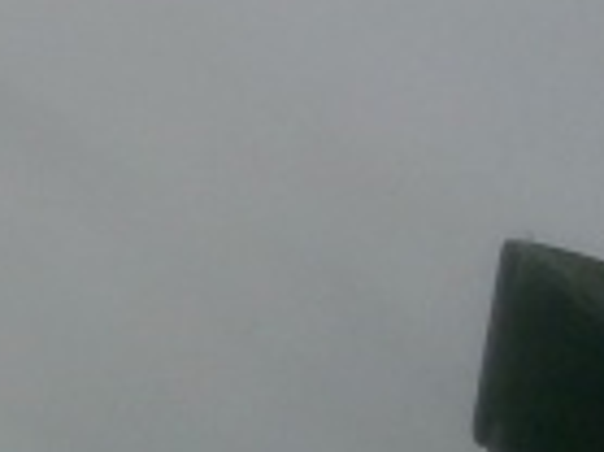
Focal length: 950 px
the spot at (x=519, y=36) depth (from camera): 34 centimetres
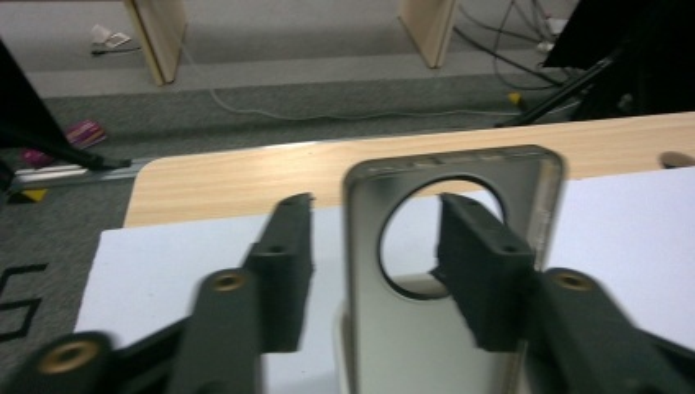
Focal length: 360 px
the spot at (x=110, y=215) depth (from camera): 109 centimetres
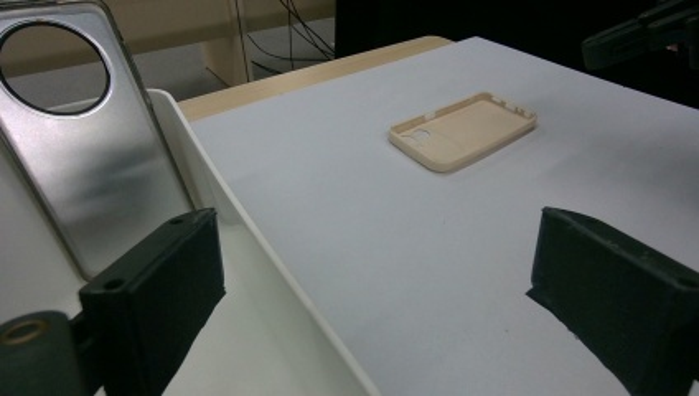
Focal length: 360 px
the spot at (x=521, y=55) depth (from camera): 57 centimetres
